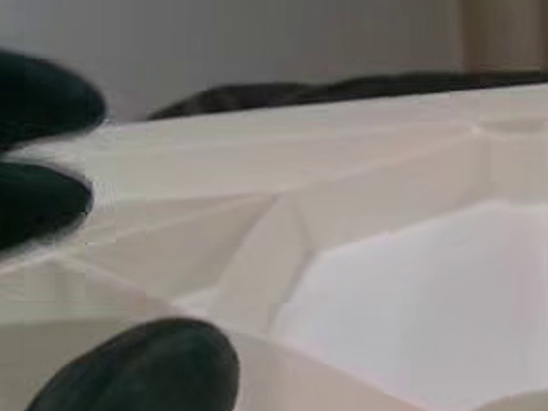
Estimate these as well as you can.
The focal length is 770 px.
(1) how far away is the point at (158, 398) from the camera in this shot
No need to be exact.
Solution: 8 cm
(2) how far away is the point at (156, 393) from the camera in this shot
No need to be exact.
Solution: 8 cm
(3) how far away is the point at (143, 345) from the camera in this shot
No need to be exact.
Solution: 8 cm
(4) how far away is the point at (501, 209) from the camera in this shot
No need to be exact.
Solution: 33 cm
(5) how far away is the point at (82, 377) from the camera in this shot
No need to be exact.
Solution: 8 cm
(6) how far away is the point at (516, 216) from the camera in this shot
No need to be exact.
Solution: 32 cm
